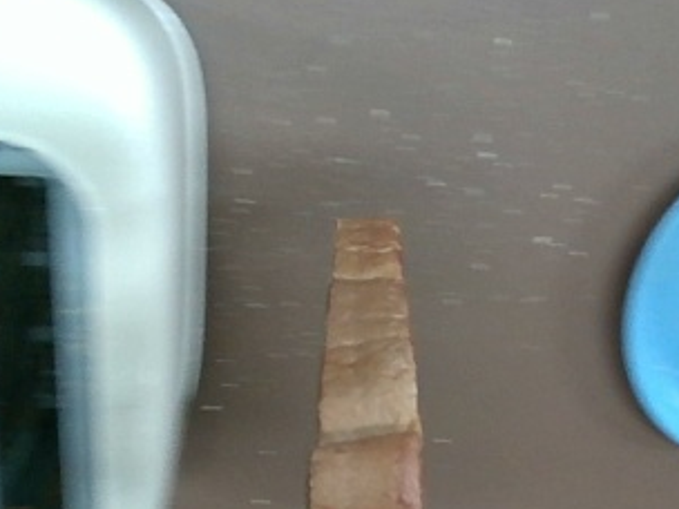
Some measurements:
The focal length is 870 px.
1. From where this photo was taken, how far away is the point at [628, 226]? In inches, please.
18.3 in
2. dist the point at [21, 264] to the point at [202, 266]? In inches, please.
6.2 in
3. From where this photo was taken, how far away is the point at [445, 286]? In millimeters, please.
464 mm
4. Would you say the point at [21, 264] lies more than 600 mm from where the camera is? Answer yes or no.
no
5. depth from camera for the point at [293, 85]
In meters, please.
0.428 m
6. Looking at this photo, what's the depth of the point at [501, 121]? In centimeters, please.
44.3 cm
